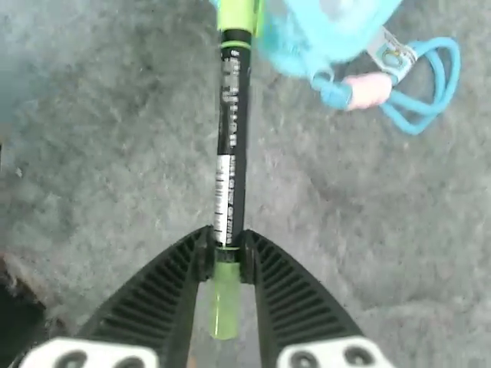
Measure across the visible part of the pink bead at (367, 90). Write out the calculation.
True span ≈ 2.6 cm
Edges: (352, 92), (391, 87)
Span in the image = √((391 − 352)² + (92 − 87)²) = 39 px
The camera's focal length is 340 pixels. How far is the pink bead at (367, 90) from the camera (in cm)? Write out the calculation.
Distance from the camera = focal length × true span ÷ span in the image = 340 × 2.6 ÷ 39 = 22.7 cm
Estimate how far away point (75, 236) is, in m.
0.23
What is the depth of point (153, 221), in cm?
23.4
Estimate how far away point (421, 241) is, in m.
0.25
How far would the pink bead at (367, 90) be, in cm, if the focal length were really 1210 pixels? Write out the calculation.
Distance from the camera = focal length × true span ÷ span in the image = 1210 × 2.6 ÷ 39 = 80.7 cm
